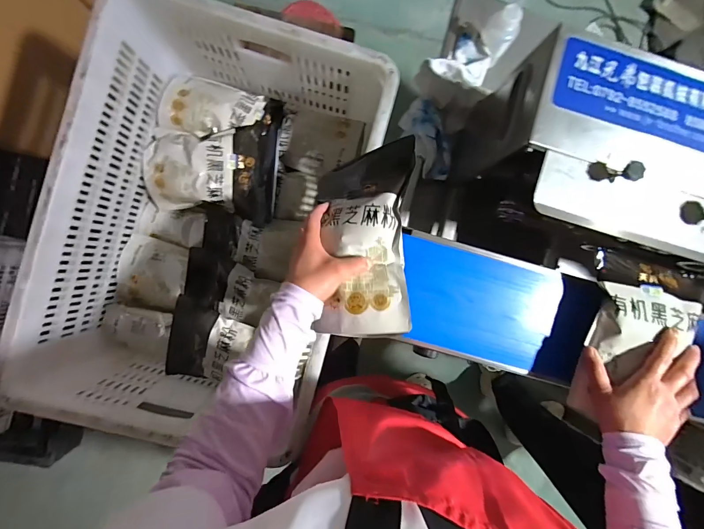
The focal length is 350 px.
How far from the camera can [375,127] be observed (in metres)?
0.501

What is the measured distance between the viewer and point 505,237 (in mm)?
554

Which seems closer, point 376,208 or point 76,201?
point 376,208

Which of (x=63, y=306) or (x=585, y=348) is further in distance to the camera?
(x=63, y=306)

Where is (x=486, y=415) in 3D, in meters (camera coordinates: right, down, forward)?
(0.525, 0.591, 1.357)

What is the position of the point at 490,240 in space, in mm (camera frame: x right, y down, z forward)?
(230, -40, 577)

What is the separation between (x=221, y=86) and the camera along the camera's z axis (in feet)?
2.158

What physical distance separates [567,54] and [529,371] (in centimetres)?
38.9

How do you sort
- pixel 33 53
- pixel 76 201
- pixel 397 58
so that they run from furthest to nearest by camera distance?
pixel 397 58 → pixel 33 53 → pixel 76 201

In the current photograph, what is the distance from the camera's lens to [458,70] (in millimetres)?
548

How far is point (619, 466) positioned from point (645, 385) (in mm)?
95

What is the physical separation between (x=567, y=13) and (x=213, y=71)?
1.368 metres

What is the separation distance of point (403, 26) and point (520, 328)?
1266 mm

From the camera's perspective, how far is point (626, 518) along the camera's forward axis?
0.354m

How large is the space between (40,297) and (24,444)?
37.67 inches

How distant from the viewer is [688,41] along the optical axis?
587 mm

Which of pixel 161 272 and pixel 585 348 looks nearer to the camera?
pixel 585 348

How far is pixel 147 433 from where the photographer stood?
0.481 meters

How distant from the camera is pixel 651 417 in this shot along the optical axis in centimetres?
39.5

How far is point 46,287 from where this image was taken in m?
0.495

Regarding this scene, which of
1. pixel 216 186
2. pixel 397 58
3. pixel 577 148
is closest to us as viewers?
pixel 577 148

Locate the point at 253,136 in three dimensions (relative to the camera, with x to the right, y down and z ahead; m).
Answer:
(-0.176, -0.228, 0.619)

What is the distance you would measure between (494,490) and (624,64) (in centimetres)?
43.2
